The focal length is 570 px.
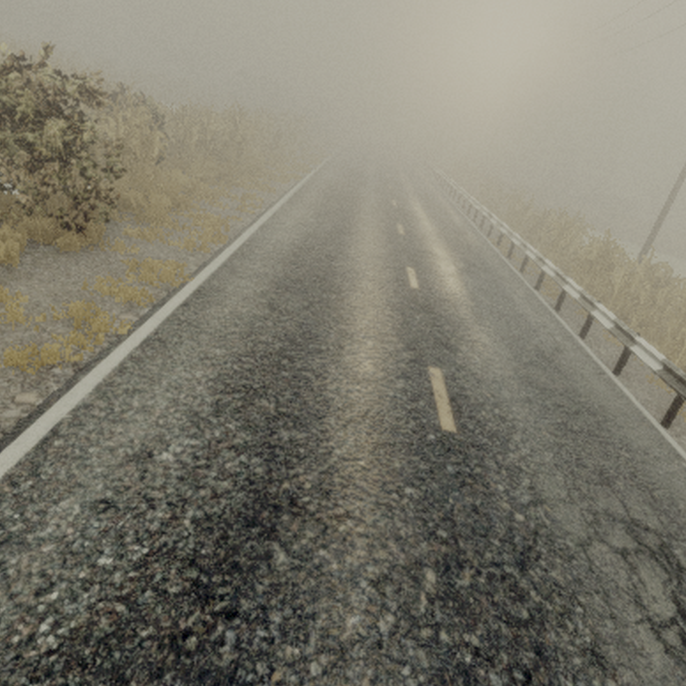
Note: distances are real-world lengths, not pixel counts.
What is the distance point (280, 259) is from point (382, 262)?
2706 mm

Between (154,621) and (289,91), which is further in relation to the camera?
(289,91)

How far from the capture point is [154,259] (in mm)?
10068

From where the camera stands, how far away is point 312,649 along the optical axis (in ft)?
10.2

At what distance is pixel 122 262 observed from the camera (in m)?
9.49

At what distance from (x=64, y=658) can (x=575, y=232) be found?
20455 mm

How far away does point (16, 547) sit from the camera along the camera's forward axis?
3496mm

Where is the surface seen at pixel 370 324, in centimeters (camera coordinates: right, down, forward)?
(45, -24, 882)

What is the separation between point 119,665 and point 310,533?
1558 mm

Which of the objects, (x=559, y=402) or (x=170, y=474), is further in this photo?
(x=559, y=402)

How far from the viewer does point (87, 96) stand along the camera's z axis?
972 centimetres

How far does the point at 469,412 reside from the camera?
6.66 m

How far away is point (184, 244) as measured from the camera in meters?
11.1

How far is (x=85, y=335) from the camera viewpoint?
6799 millimetres

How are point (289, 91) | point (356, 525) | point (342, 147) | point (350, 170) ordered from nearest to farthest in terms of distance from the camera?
point (356, 525) < point (350, 170) < point (342, 147) < point (289, 91)

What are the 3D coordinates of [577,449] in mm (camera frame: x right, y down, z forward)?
(2814, 1291, 6480)

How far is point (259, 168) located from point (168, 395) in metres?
19.0

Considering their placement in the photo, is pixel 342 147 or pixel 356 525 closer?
pixel 356 525

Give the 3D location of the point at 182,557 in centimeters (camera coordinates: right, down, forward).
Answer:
(-104, 142, 363)

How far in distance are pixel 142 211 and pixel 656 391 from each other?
10818 mm

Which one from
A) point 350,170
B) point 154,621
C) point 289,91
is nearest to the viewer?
point 154,621

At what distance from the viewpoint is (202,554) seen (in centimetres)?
369
